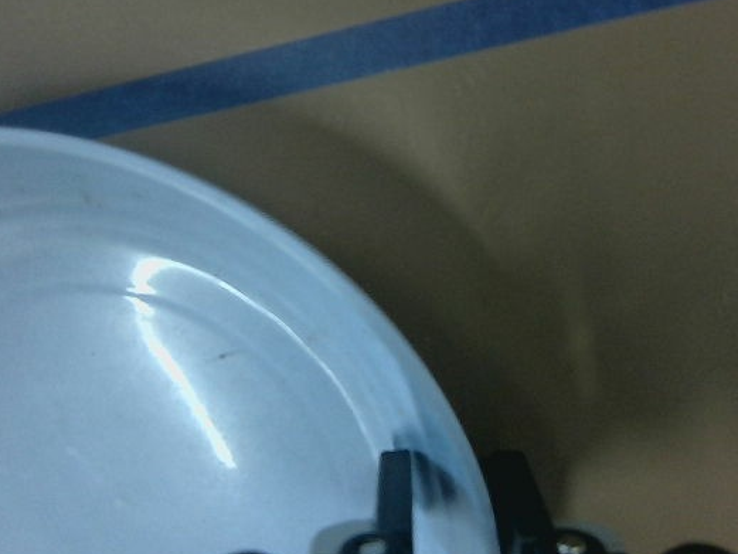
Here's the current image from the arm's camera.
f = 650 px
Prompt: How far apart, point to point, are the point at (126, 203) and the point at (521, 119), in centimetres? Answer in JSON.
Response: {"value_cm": 8.1}

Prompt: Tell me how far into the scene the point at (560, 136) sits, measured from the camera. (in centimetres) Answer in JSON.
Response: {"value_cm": 12.6}

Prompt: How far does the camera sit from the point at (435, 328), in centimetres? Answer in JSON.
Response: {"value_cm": 14.5}

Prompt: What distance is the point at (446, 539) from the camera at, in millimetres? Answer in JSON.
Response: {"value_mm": 152}

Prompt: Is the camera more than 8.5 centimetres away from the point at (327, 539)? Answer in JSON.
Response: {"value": true}

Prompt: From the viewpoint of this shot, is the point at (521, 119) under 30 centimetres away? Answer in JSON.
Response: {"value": true}

